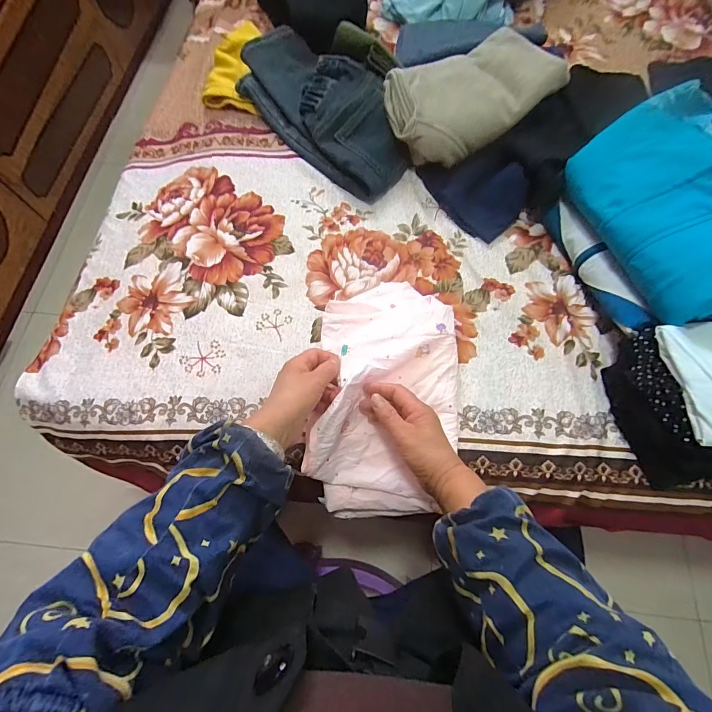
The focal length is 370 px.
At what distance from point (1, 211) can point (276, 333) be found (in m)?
1.006

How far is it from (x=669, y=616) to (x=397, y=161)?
1.142 meters

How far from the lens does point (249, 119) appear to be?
0.690m

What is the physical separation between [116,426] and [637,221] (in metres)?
0.718

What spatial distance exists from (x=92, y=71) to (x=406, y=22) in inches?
44.40

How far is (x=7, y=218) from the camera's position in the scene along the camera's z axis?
1.004 meters

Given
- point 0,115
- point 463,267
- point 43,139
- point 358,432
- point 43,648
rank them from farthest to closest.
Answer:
point 43,139 > point 0,115 > point 463,267 > point 358,432 > point 43,648

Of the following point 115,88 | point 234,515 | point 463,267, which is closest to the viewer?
point 234,515

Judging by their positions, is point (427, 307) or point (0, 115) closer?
point (427, 307)

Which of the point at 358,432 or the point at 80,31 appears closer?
the point at 358,432

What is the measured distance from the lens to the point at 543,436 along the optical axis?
47.8 cm

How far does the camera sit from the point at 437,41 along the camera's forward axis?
2.373 feet

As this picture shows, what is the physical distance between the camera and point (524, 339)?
52.5cm

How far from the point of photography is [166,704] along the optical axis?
19.1 cm

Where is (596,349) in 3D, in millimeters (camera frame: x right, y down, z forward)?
(331, -9, 514)

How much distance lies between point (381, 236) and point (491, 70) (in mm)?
338

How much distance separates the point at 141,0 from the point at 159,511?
192.4 centimetres

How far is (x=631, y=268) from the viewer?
1.547ft

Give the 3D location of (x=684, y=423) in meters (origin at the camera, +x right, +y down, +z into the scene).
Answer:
(0.355, 0.073, 0.405)

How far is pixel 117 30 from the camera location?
1.327 meters

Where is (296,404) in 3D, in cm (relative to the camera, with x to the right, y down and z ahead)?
(-6.0, 4.9, 37.8)

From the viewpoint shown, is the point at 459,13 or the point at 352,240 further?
the point at 459,13

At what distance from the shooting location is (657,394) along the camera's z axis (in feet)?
1.381
